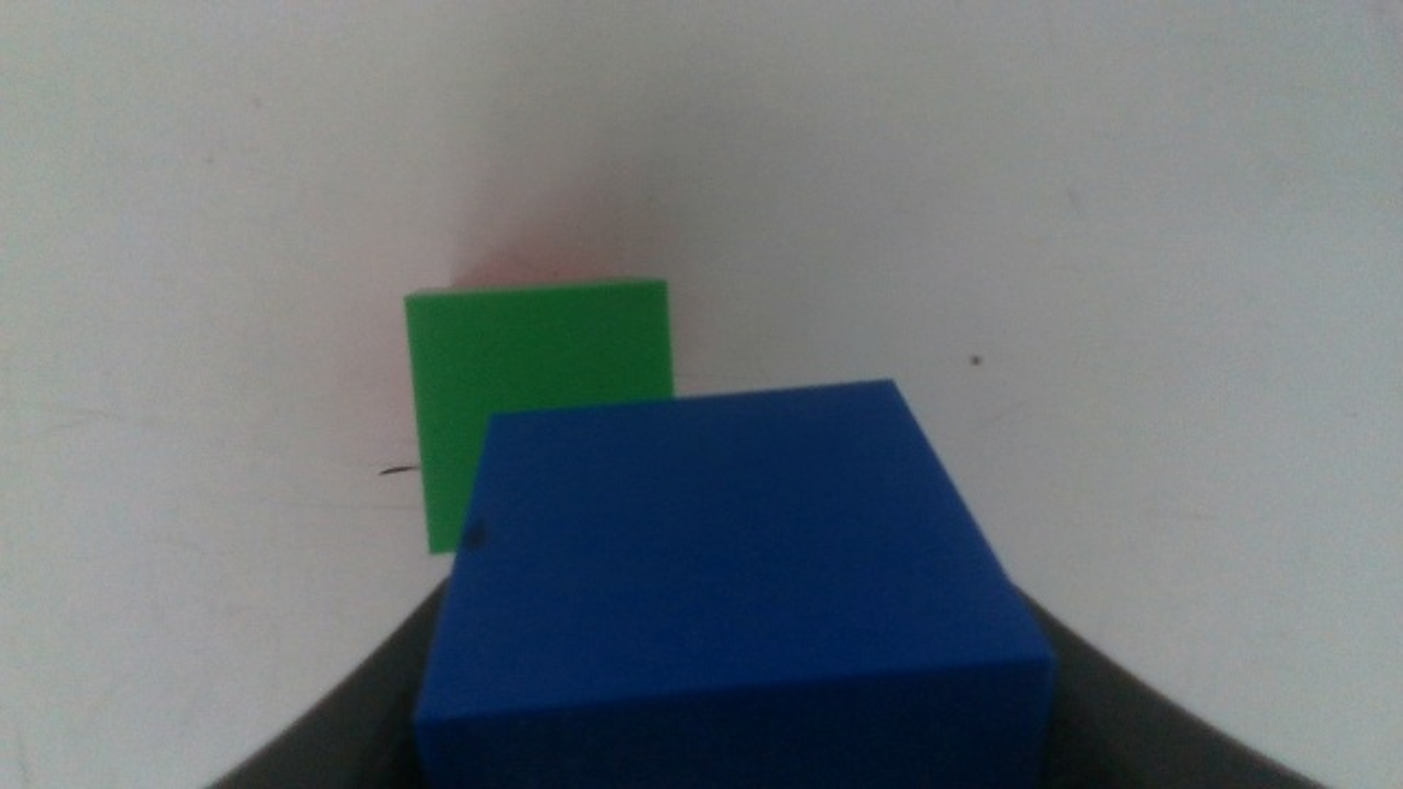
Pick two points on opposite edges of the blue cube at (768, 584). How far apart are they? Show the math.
True size ≈ 5.8 cm
Edge pixels: (451, 583), (1012, 585)
Apparent size = √((1012 − 451)² + (585 − 583)²) = 561 px
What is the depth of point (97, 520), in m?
0.26
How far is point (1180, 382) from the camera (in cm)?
32.7
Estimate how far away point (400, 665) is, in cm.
9.6
